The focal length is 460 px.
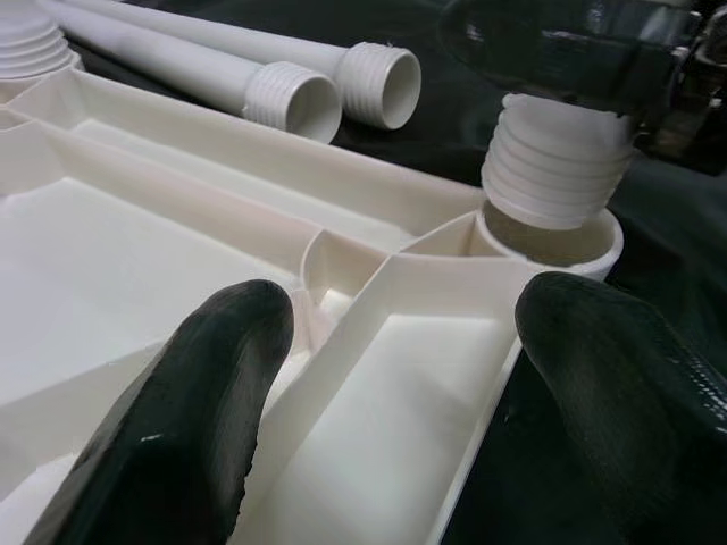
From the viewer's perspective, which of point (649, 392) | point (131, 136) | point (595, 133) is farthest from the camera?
point (131, 136)

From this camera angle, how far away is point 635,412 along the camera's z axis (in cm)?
6.4

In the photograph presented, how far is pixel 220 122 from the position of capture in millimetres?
245

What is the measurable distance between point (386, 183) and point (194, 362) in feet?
0.535

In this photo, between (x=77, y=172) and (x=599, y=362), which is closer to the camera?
(x=599, y=362)

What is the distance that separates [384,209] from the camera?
224 mm

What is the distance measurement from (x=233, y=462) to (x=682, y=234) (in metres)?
0.244

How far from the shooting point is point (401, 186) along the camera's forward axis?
21.2cm

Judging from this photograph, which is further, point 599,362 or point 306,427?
point 306,427

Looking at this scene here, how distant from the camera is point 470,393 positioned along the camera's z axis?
0.511 feet

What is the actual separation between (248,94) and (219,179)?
2.05 inches

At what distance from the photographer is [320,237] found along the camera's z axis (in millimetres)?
191

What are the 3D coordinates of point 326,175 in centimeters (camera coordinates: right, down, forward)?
(-2.3, -4.8, 23.0)

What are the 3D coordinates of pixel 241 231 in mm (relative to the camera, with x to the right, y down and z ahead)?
(-58, -18, 204)

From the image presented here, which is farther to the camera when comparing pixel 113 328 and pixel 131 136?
pixel 131 136

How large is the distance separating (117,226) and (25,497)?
5.33 inches

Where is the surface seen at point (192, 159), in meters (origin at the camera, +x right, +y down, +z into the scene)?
(-0.104, -0.064, 0.265)

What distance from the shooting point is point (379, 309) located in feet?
0.577

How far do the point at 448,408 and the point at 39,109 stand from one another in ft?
0.919

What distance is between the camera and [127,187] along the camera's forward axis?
9.30 inches

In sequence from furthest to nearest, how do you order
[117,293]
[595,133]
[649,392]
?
1. [117,293]
2. [595,133]
3. [649,392]

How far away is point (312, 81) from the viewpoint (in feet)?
0.839
